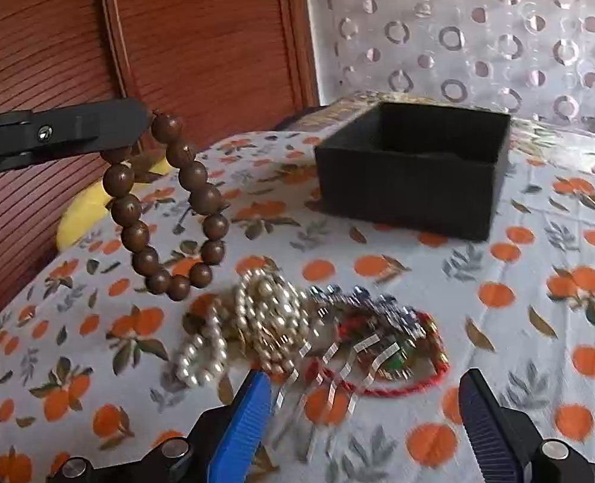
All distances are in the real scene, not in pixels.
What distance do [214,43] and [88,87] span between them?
0.43m

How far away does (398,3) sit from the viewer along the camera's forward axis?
176.9cm

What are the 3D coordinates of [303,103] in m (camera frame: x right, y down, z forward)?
(0.009, -0.574, 1.460)

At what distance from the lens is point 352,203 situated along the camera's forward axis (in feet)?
0.88

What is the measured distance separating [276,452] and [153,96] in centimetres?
98.8

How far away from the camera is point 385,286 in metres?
0.21

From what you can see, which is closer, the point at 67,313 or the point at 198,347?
the point at 198,347

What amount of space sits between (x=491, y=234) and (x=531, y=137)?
3.456 ft

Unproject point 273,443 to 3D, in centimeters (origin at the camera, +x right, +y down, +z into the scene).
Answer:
(-1.3, 8.8, 14.4)

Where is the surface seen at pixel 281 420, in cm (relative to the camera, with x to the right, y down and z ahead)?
(-1.0, 8.0, 15.4)

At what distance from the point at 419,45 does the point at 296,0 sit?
0.96 meters

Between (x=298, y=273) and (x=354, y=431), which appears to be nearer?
(x=354, y=431)

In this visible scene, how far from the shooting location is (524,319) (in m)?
0.17

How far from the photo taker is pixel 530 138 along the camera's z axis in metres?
0.99

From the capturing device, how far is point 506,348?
0.507ft

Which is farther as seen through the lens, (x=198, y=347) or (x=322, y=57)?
(x=322, y=57)

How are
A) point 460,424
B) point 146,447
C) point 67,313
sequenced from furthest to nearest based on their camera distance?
point 67,313 > point 146,447 > point 460,424

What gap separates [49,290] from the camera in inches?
11.76

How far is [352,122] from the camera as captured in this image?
0.29 meters

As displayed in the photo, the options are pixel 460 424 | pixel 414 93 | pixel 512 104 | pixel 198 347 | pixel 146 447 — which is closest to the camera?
pixel 460 424

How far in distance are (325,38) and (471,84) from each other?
977 millimetres

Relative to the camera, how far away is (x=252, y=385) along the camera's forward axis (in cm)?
10.4

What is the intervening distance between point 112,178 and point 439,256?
0.19 metres
